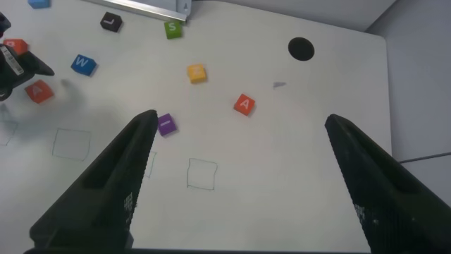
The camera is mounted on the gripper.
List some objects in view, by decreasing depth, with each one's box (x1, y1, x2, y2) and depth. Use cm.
green letter block: [164, 22, 182, 40]; 45.3 cm
black letter block: [101, 12, 123, 32]; 44.2 cm
yellow letter block: [187, 64, 206, 84]; 43.3 cm
red letter block: [234, 94, 255, 116]; 42.7 cm
blue letter block: [71, 54, 97, 76]; 41.3 cm
red letter block: [4, 39, 28, 55]; 41.0 cm
purple letter block: [159, 114, 177, 136]; 40.0 cm
red letter block: [25, 80, 54, 104]; 39.2 cm

